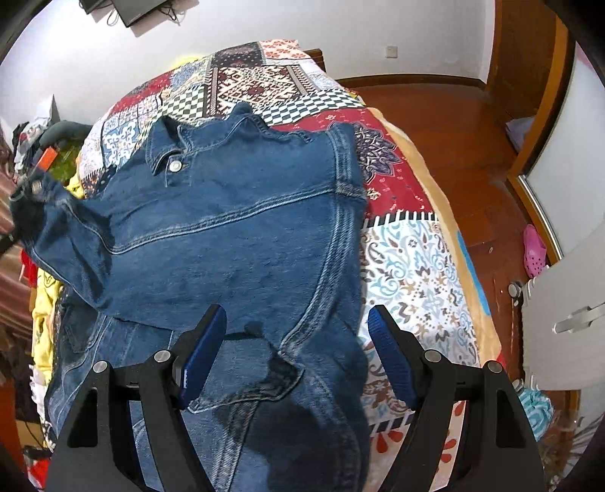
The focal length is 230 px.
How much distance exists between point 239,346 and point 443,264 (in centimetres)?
17.9

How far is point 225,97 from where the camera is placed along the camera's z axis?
0.396 metres

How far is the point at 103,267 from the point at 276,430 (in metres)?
0.268

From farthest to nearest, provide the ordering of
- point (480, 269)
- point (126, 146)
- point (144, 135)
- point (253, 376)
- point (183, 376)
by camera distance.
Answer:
point (480, 269), point (126, 146), point (144, 135), point (253, 376), point (183, 376)

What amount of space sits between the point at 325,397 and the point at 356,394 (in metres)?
0.017

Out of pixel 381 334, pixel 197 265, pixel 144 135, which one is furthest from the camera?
pixel 144 135

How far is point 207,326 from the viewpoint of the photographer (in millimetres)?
89

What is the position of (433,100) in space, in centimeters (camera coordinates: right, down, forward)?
(86.6, -94.5, 104.9)

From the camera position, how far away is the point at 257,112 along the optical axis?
36.4cm

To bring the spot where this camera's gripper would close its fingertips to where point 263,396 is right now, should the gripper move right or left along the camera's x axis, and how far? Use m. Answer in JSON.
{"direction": "left", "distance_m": 0.020}

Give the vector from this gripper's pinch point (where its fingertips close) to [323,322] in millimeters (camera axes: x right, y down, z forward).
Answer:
(17, 9, 13)

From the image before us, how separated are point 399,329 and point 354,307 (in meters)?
0.063

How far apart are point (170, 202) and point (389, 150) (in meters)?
0.264

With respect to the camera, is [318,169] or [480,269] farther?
[480,269]

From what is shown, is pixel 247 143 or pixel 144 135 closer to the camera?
pixel 247 143

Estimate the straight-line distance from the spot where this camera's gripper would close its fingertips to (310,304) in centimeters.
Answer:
2.0

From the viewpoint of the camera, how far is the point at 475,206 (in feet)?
2.382

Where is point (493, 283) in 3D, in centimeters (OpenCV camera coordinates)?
(69.4, 11.5, 59.2)

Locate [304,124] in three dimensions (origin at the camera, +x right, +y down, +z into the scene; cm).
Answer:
(1.2, -17.8, 29.4)

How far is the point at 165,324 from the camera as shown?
6.71 inches

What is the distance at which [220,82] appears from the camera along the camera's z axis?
406 millimetres

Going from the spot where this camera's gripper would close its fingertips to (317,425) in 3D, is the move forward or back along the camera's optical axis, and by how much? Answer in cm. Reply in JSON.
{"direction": "back", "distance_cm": 3.7}

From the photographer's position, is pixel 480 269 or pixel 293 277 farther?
pixel 480 269

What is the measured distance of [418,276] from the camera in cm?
16.2

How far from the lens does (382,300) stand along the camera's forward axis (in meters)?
0.158

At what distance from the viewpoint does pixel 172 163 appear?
26.5 cm

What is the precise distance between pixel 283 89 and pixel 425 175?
33.9 cm
